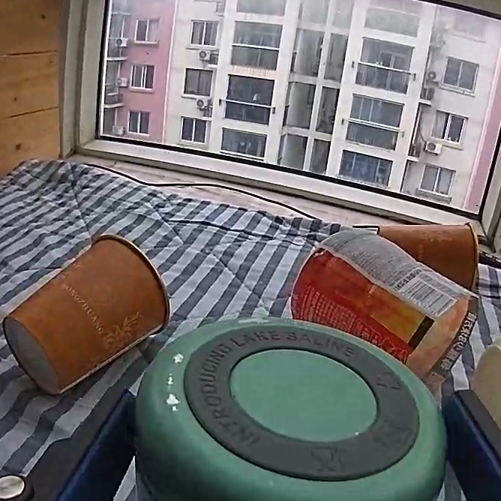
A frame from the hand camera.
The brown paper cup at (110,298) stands 0.064 m high.
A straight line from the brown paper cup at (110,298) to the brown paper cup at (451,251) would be 0.277 m long.
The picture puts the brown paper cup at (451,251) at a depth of 0.381 m.
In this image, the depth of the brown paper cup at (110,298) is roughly 0.247 m.
